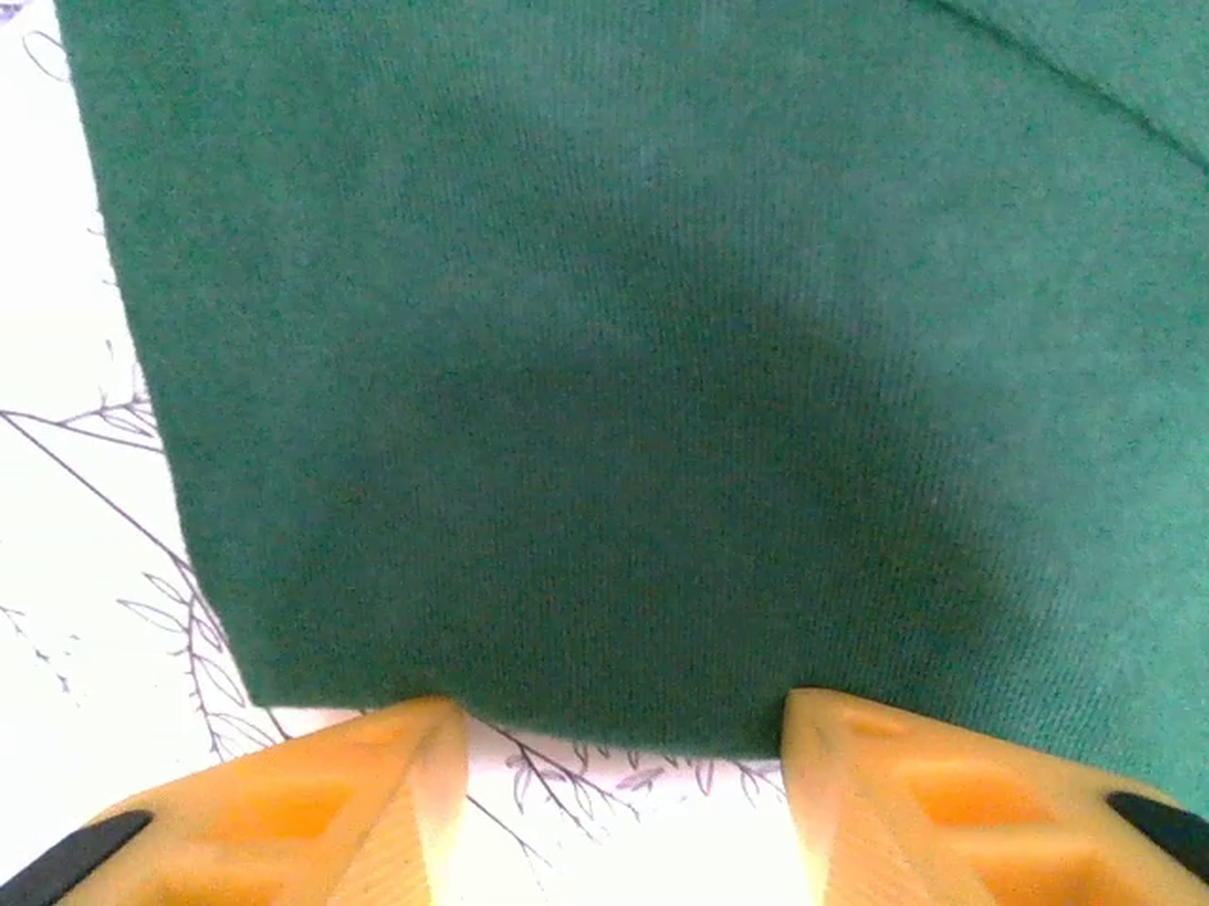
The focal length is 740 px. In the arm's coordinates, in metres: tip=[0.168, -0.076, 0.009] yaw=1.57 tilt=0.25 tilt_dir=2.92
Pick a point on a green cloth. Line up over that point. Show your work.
Green cloth: at (639, 369)
Spot straight below the gripper: (625, 723)
Offset right in the picture ≈ 0.002 m
Offset up in the picture ≈ 0.046 m
Picture right, in the arm's axes = (cos(yaw), sin(yaw)) = (cos(1.57), sin(1.57)) = (0.001, 1.000)
Picture up, in the arm's axes = (-sin(yaw), cos(yaw)) = (-1.000, 0.001)
Move = offset right × picture right + offset up × picture up = 0.002 × (0.001, 1.000) + 0.046 × (-1.000, 0.001) = (-0.046, 0.002) m
Target = tip + move = (0.168, -0.076) + (-0.046, 0.002) = (0.122, -0.074) m
Distance to move = √((-0.046)² + 0.002²) = 0.046 m
Lined up before moving (within 0.02 m)? 0.046 ≥ 0.02, so no
